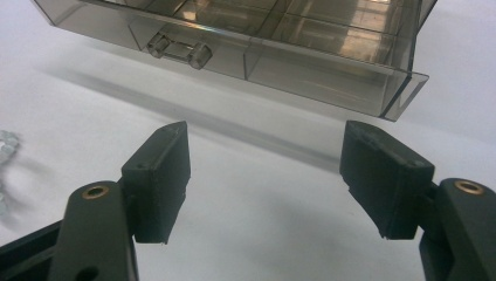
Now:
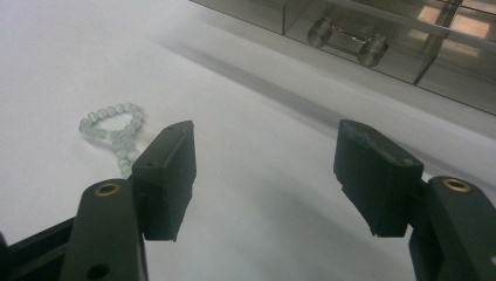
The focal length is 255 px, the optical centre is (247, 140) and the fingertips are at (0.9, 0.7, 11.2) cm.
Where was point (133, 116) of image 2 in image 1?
[6, 142]
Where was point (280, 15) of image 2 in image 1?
[130, 35]
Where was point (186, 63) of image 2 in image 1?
[69, 87]
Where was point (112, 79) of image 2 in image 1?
out of view
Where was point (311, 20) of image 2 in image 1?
[152, 36]
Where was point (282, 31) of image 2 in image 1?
[138, 47]
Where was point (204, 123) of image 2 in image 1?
[83, 140]
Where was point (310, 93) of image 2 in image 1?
[184, 99]
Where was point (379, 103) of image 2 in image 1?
[244, 100]
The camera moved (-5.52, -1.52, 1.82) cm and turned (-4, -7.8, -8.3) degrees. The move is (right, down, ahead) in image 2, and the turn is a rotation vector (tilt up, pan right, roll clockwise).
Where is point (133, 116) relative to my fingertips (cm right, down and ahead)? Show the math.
Same point in image 1: (6, 142)
Lens distortion: small
With the camera's turn undone = (6, 142) rotated by (4, 7.8, 8.3) degrees = (66, 96)
Disparity in x = 66 − 133 = -67 px
Pixels from centre = 66 − 247 = -181 px
Depth = (focal length × move right − pixels from centre × move ahead) / disparity = (255 × (-5.52) − (-181) × 1.82) / (-67) = (-1407.6 − (-329.42)) / (-67) = -1078.18 / (-67) = 16.1 cm
Right of the camera = (x − centre x) × depth / focal length = (133 − 247) × 16.1 / 255 = -7.2 cm
Down from the camera = (y − centre y) × depth / focal length = (116 − 140) × 16.1 / 255 = -1.5 cm
Offset = (right, down, depth) − fingertips = (-7.2, -1.5, 16.1) − (0.9, 0.7, 11.2) = (-8.1, -2.2, 4.9) cm
Between the fingers? no
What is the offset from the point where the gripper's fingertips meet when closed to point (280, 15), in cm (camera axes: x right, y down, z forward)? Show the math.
Same point in image 1: (130, 35)
Lens distortion: small
With the camera's turn undone = (130, 35) rotated by (4, 7.8, 8.3) degrees = (184, 6)
Disparity in x = 184 − 280 = -96 px
Pixels from centre = 184 − 247 = -63 px
Depth = (focal length × move right − pixels from centre × move ahead) / disparity = (255 × (-5.52) − (-63) × 1.82) / (-96) = (-1407.6 − (-114.66)) / (-96) = -1292.94 / (-96) = 13.5 cm
Right of the camera = (x − centre x) × depth / focal length = (280 − 247) × 13.5 / 255 = 1.7 cm
Down from the camera = (y − centre y) × depth / focal length = (15 − 140) × 13.5 / 255 = -6.6 cm
Offset = (right, down, depth) − fingertips = (1.7, -6.6, 13.5) − (0.9, 0.7, 11.2) = (0.8, -7.3, 2.3) cm
Between the fingers? no
